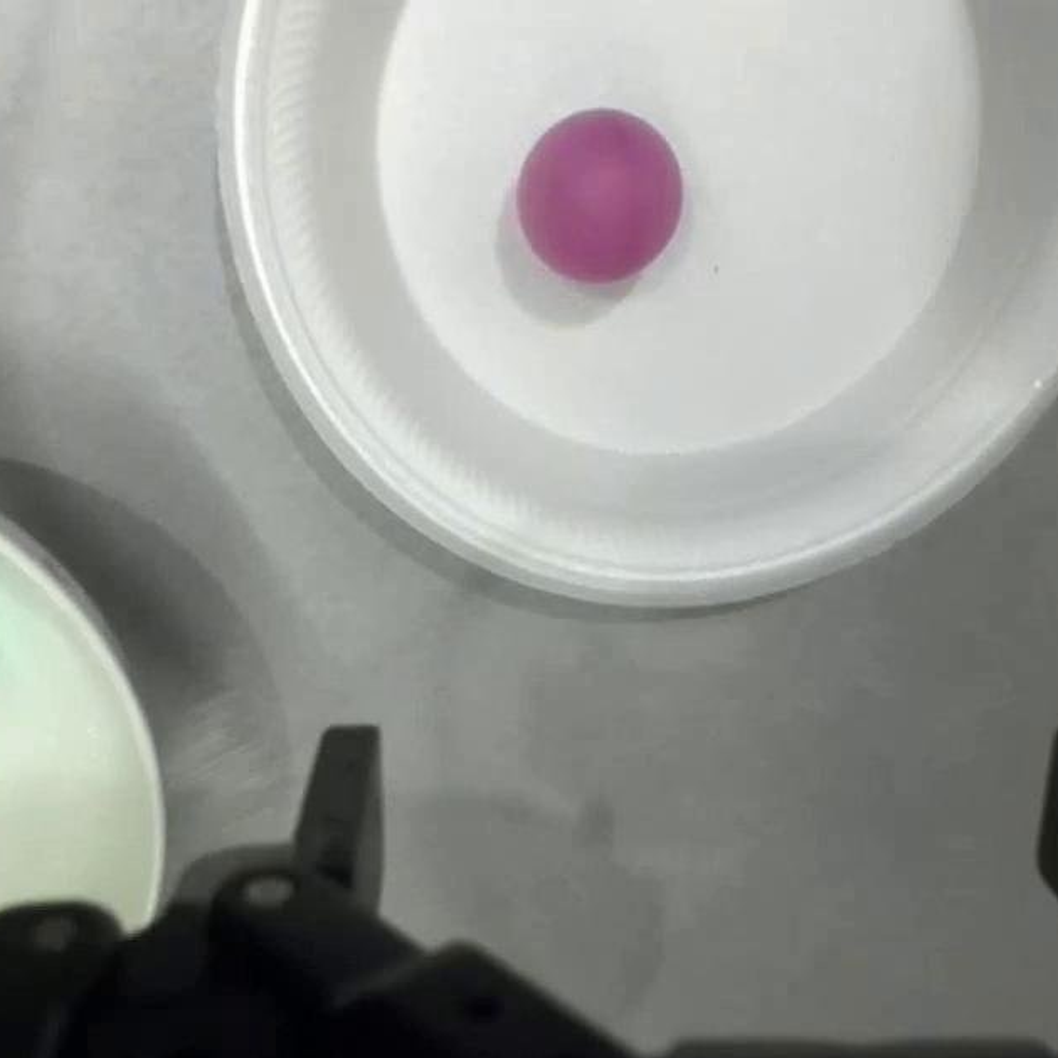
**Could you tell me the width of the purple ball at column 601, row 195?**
0.038 m.

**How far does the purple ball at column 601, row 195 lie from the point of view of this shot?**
0.278 m.

